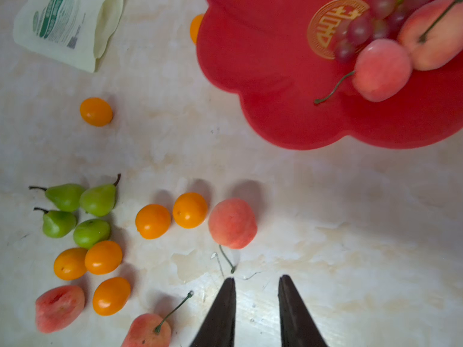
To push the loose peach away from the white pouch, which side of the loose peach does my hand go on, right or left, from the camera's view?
left
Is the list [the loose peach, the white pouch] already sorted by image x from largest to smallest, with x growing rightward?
yes
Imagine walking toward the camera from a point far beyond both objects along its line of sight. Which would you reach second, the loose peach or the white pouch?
the loose peach
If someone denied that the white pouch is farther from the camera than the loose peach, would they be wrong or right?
wrong
